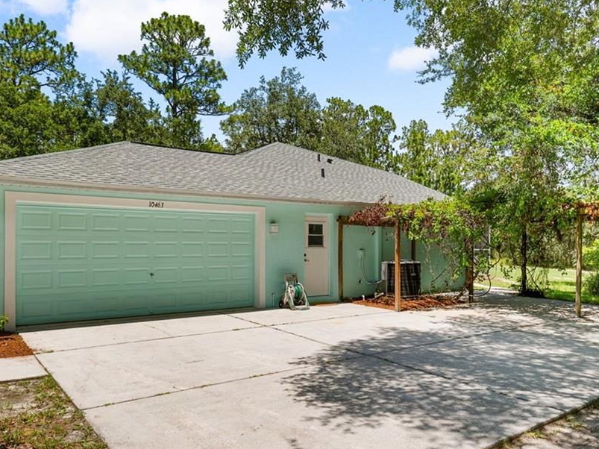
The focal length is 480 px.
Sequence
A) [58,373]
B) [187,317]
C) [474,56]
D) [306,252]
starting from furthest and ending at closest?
[306,252] → [187,317] → [474,56] → [58,373]

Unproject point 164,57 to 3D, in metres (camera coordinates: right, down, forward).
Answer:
(-7.32, -9.15, 26.97)

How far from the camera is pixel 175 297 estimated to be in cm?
980

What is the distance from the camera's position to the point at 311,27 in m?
6.09

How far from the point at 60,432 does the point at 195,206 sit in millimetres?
6258

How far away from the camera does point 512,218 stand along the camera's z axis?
10723 millimetres

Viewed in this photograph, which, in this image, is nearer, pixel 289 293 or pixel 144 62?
pixel 289 293

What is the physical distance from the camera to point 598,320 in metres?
8.84

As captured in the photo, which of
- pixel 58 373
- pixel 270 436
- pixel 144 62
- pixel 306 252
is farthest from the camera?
pixel 144 62

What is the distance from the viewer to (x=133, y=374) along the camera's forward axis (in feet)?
18.3

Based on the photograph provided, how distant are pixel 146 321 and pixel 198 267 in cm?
155

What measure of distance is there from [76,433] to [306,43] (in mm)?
4908

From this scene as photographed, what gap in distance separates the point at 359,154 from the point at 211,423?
27545 millimetres

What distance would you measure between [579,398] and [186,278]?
7365 mm

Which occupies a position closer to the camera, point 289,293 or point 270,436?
point 270,436

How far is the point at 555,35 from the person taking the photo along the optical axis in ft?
24.1

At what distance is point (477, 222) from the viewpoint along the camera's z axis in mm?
11014

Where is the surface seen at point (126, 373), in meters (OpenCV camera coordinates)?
(-1.96, 1.70, 5.62)

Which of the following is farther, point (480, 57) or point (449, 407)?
point (480, 57)

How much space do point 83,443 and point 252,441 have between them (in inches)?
50.2

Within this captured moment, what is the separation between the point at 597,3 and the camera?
710 cm

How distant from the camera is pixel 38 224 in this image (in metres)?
8.54

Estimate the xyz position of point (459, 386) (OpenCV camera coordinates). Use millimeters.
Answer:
(1700, 1707, 4976)
